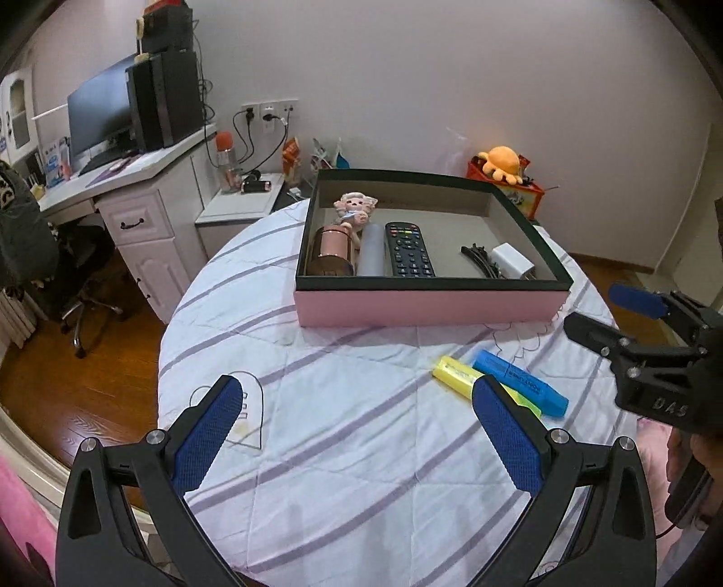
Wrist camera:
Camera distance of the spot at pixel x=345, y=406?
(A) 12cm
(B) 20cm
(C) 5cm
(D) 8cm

(B)

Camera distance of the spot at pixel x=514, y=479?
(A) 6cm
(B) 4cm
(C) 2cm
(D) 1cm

(A)

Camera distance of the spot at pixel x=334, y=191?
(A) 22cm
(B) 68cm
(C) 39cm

(C)

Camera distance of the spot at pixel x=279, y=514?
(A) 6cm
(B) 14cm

(B)

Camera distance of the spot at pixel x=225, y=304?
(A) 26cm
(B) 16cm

(A)

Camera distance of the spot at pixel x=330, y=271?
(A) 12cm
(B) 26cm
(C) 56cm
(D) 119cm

(B)

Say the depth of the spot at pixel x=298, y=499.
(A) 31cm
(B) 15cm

(B)

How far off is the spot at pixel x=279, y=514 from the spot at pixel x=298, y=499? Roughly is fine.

2cm

